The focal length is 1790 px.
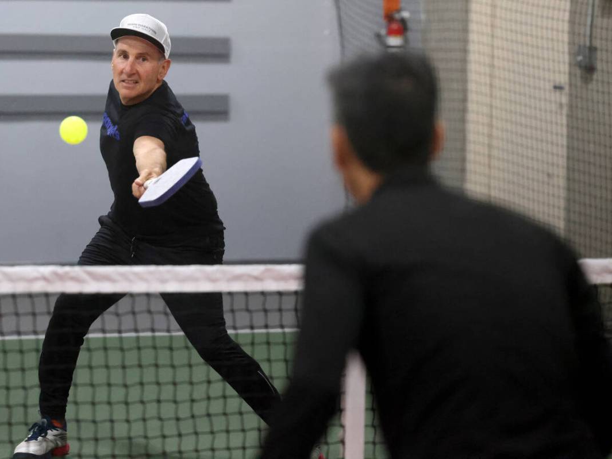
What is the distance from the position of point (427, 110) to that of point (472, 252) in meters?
0.17

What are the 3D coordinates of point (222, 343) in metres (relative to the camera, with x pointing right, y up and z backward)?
(-0.26, -0.35, -5.48)

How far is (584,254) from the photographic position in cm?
1177

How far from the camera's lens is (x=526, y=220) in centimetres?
223

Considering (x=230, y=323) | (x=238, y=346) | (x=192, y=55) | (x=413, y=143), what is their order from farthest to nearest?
(x=192, y=55) > (x=230, y=323) > (x=238, y=346) > (x=413, y=143)

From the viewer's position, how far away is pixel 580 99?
11797 millimetres

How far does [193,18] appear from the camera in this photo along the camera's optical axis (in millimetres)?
12695

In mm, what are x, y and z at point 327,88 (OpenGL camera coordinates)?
(27, 171, -2182)

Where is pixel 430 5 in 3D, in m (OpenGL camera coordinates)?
(0.88, 1.57, -12.61)

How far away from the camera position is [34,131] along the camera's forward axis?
12547 millimetres

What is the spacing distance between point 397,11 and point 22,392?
5052 mm

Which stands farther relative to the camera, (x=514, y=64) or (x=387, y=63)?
(x=514, y=64)

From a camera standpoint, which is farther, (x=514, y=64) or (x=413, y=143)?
(x=514, y=64)

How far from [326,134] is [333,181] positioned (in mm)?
351

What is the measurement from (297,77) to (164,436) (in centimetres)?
798

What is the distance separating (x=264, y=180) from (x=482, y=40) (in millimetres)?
2076

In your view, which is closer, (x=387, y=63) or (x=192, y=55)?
(x=387, y=63)

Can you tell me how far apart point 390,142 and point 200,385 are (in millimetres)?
5874

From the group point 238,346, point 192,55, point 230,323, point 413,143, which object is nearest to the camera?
point 413,143

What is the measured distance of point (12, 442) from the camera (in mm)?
6176

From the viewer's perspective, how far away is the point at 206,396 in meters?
7.48

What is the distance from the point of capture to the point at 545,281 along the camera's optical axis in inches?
83.8

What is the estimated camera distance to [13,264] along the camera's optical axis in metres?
12.4
